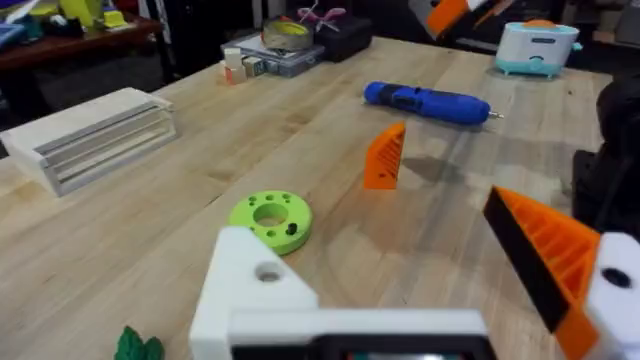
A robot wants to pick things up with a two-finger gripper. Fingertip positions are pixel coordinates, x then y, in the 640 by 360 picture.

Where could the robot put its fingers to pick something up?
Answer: [[354, 148], [418, 149]]

